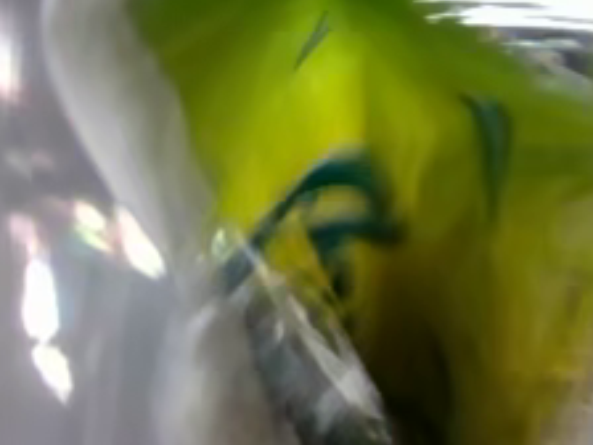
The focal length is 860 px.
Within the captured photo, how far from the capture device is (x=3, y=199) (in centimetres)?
23.7

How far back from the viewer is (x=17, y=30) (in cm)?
22.6

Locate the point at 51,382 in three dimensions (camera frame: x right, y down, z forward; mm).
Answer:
(-67, 45, 243)

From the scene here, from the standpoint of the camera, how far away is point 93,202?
8.98 inches

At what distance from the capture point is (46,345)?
24.1 centimetres

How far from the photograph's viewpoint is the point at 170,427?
0.769 ft

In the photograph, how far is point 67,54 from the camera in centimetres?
22.3

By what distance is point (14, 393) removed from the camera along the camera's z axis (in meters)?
0.247

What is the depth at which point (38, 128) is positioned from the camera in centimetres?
23.0

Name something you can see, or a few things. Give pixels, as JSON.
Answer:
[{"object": "green-and-yellow snack wrapper", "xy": [424, 231]}]

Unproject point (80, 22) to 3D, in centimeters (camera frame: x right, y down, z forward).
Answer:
(-5.3, -4.9, 21.9)
